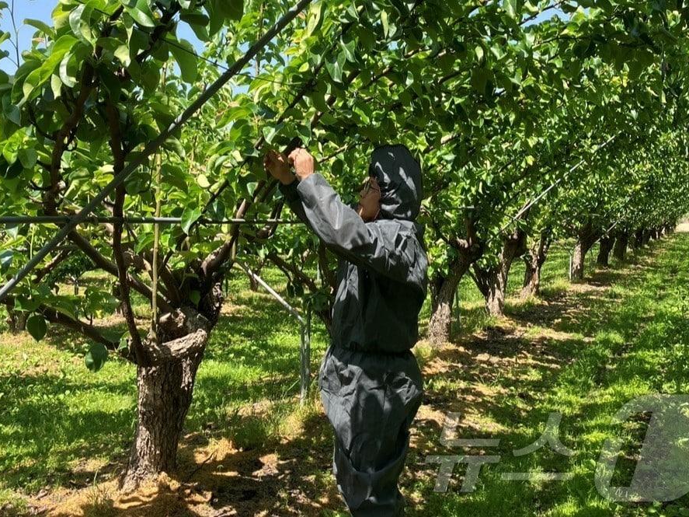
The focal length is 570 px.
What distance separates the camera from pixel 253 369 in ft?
28.9

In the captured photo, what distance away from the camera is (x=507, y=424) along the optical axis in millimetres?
5766

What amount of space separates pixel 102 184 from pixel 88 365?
85cm

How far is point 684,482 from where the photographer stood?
417 centimetres

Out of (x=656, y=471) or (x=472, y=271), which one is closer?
(x=656, y=471)

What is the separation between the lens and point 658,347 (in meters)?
8.49

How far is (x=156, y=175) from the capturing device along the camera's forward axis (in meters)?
2.78

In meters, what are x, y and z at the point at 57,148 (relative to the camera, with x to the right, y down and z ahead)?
(-0.89, -0.34, 1.77)

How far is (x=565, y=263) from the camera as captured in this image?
25088 mm

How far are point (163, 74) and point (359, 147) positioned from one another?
1463 mm

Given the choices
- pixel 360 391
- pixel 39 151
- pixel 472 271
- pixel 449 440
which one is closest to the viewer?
pixel 39 151

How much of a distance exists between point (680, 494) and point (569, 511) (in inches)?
34.1

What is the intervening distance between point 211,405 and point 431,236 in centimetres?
347

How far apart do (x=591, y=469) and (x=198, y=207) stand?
3760mm

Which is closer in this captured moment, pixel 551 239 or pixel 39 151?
pixel 39 151

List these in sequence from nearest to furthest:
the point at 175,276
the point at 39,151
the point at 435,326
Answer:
the point at 39,151 → the point at 175,276 → the point at 435,326

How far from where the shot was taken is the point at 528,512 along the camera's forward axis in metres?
3.92

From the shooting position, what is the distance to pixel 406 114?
2874mm

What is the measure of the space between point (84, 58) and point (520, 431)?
17.2ft

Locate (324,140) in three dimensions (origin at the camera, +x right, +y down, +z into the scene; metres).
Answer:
(-0.10, -0.57, 2.79)

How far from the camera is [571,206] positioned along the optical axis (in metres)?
12.9

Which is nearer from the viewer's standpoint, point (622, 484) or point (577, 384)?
point (622, 484)

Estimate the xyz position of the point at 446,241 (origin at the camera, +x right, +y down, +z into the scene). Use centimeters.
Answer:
(141, -24, 794)
